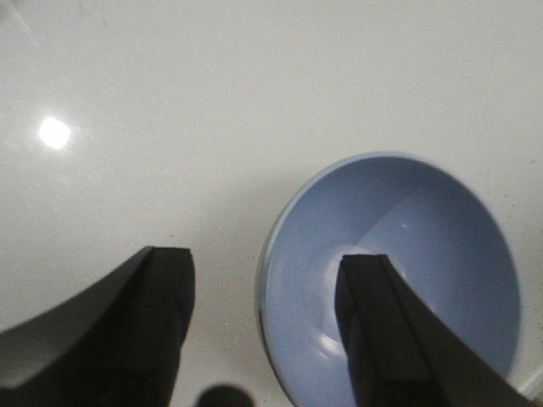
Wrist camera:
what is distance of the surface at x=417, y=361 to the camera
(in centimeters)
7.6cm
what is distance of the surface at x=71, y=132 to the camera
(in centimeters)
26.6cm
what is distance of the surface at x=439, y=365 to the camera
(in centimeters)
7.4cm
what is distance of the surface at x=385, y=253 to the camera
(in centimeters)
24.6cm
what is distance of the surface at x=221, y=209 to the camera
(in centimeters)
26.2cm
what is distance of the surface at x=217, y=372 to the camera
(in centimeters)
24.5cm
